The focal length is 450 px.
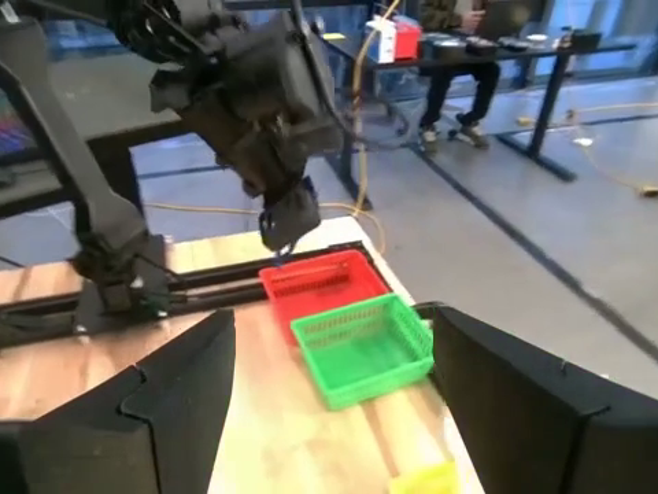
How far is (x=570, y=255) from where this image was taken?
2238 mm

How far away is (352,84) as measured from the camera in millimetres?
2214

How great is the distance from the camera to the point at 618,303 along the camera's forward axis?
1.96 meters

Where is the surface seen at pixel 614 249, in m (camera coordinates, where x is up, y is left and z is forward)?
(-0.010, -1.416, 2.290)

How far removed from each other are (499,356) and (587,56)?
527.2cm

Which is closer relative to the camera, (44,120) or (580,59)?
(44,120)

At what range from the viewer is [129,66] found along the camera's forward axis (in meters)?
1.19

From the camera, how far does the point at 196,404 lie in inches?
2.91

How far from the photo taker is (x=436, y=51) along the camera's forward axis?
2.18 meters

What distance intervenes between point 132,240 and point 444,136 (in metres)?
3.19

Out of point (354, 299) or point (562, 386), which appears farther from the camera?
point (354, 299)

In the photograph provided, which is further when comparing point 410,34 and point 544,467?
point 410,34

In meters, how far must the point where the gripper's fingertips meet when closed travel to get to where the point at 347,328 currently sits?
0.48

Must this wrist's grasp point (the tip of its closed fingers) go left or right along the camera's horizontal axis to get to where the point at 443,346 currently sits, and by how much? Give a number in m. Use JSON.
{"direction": "right", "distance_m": 0.022}

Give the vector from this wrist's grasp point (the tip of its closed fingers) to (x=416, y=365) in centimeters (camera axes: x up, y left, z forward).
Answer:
(-11.4, -9.3, 39.3)

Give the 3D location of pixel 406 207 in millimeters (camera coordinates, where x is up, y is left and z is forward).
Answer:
(223, -437, 2571)

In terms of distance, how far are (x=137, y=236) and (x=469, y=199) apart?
7.853 feet

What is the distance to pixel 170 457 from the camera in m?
0.06

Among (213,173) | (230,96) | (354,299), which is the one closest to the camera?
(230,96)

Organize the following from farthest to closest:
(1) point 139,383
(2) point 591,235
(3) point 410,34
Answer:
(2) point 591,235 → (3) point 410,34 → (1) point 139,383

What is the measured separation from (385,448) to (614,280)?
202.8 cm

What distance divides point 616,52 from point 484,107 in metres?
2.25

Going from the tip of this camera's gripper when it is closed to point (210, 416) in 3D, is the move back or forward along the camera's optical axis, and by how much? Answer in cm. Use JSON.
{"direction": "back", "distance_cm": 2.7}

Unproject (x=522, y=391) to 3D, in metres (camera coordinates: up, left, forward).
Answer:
(-0.023, -0.031, 0.073)

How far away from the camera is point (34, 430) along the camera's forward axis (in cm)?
3.5

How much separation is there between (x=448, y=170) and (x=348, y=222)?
2.31 m

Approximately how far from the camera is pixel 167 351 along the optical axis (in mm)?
78
